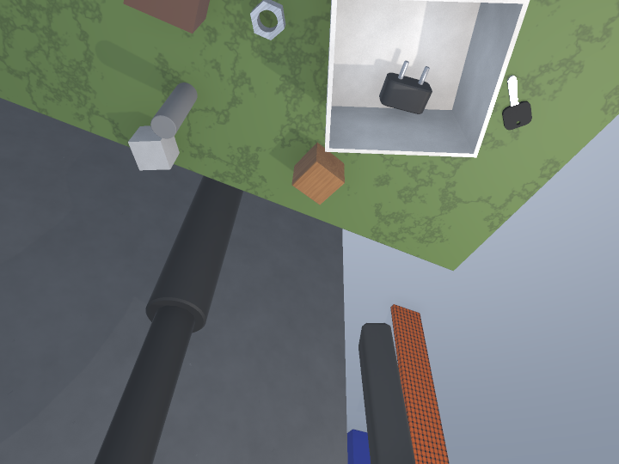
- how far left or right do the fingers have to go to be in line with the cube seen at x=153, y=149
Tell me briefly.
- Close to 115mm to the left.
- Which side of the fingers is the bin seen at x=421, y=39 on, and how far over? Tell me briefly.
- 135mm to the right, approximately.
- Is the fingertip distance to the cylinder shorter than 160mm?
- No.
